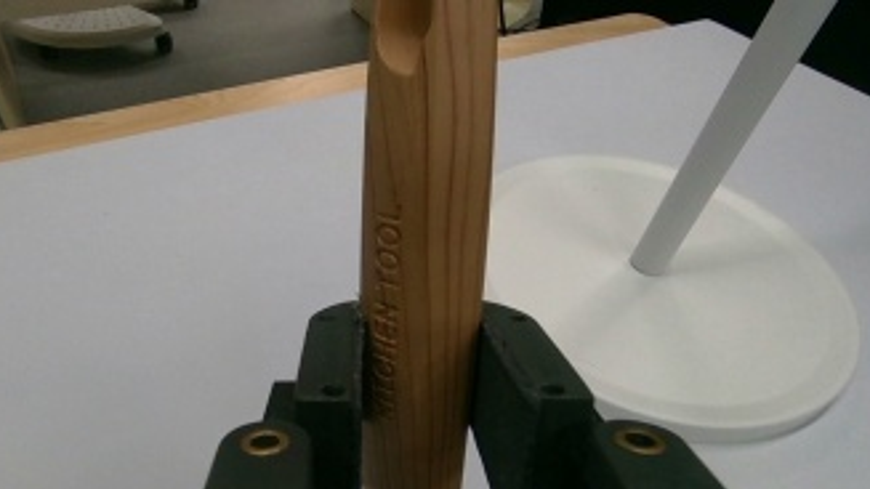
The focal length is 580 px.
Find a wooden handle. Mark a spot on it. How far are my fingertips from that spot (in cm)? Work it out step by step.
Where the fingertips would meet: at (406, 357), depth: about 11.4 cm
Wooden handle: at (429, 126), depth: about 8.1 cm
Ahead = object depth - fingertip depth = 8.1 - 11.4 = -3.3 cm
Right of the fingertips: about 0.1 cm
Down from the fingertips: about -3.5 cm
Distance = sqrt(ahead^2 + right^2 + down^2) = sqrt((-3.3)^2 + 0.1^2 + (-3.5)^2) = 4.8 cm
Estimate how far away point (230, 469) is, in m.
0.066
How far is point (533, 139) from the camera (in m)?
0.416
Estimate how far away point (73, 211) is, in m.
0.342
